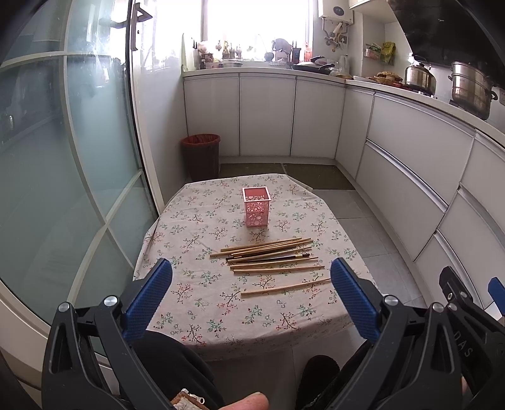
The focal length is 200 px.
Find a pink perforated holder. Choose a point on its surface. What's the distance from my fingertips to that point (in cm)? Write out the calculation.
Where the fingertips would meet: at (252, 257), depth ≈ 13.1 cm
Pink perforated holder: at (258, 214), depth ≈ 59.0 cm
Ahead = object depth − fingertip depth = 59.0 − 13.1 = 45.9 cm
Right of the fingertips ≈ 1.8 cm
Down from the fingertips ≈ -1.2 cm
Straight-line distance = √(ahead² + right² + down²) = √(45.9² + 1.8² + (-1.2)²) = 46.0 cm
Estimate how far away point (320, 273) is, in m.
0.47
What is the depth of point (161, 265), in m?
0.10
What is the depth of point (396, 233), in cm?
82.2
